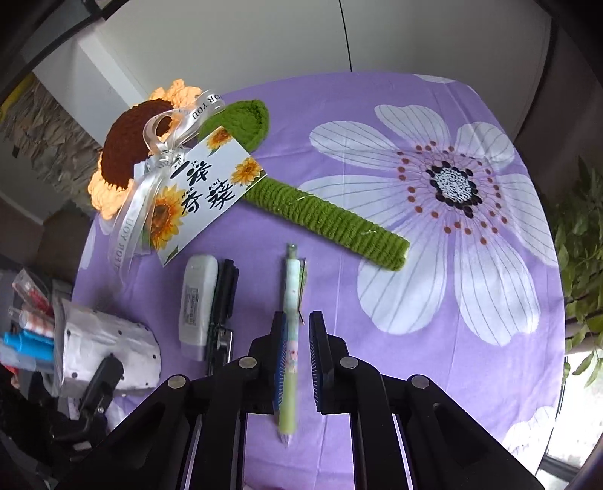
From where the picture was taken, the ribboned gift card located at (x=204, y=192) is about 0.167 m away.
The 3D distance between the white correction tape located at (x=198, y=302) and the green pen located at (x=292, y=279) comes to 0.068 m.
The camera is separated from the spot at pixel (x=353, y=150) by 0.185 m.
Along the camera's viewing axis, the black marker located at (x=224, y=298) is 0.154 m out.
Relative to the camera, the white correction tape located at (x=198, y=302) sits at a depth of 0.149 m.
